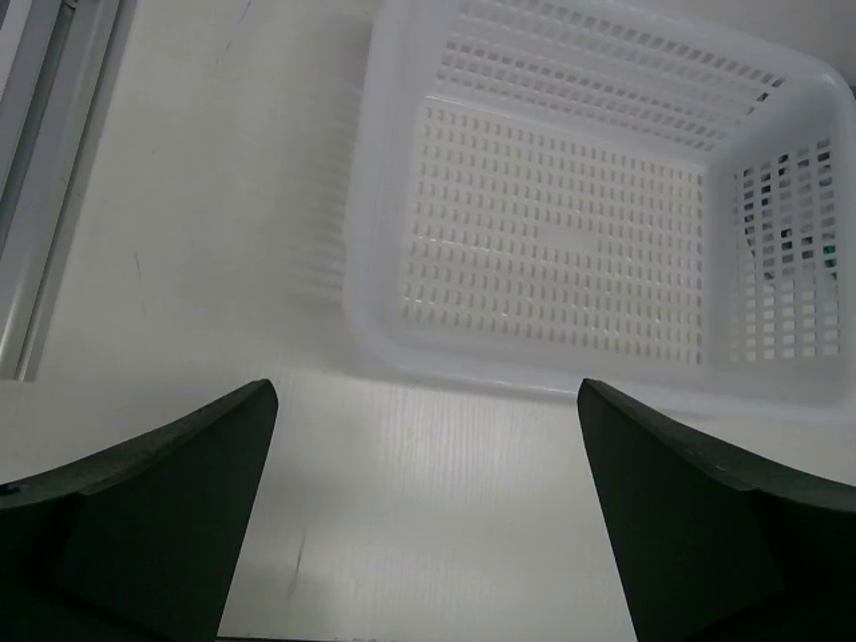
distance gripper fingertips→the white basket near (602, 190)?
0.341 m

